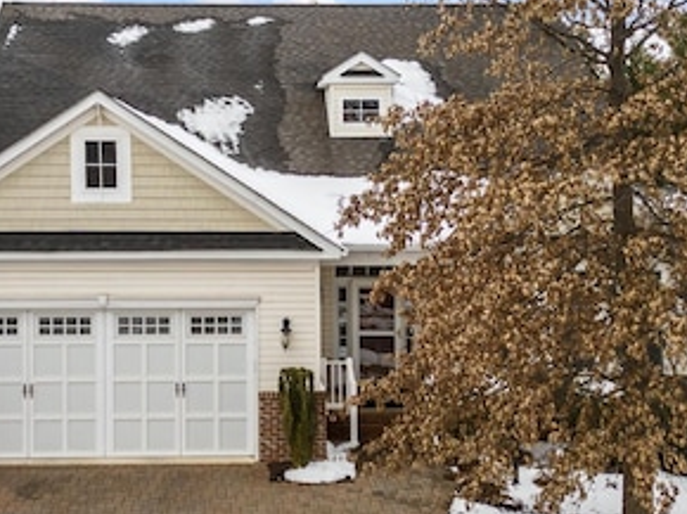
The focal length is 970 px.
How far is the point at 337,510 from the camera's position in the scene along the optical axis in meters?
12.7

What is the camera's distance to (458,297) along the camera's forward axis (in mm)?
8493

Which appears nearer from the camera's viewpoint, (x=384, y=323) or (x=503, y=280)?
(x=503, y=280)

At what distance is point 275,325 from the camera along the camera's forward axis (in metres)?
14.8

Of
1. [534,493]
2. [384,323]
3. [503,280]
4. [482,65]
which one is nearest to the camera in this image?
[503,280]

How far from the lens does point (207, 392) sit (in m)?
14.8

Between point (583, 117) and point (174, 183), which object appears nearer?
point (583, 117)

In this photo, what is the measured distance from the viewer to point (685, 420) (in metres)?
7.87

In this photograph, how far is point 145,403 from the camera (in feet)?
48.3

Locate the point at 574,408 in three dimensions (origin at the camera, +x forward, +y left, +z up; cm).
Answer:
(864, -207, -136)

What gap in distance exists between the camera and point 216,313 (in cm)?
1479

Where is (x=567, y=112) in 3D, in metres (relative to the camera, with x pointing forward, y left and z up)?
(8.53, -1.97, 1.27)

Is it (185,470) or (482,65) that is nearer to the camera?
(185,470)

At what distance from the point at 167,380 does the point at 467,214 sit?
25.3 ft

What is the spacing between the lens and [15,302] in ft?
47.7

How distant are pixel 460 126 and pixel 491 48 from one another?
938 millimetres

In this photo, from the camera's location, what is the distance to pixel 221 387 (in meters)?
14.8

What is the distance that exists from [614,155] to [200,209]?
8.04 metres

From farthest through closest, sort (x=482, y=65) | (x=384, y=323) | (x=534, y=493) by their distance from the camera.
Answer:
(x=482, y=65) → (x=384, y=323) → (x=534, y=493)

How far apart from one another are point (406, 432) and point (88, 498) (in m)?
5.75

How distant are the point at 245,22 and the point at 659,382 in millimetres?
16177

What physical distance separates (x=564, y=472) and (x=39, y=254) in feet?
29.6

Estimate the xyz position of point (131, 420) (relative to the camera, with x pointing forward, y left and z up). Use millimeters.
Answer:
(14719, 3187, -2465)
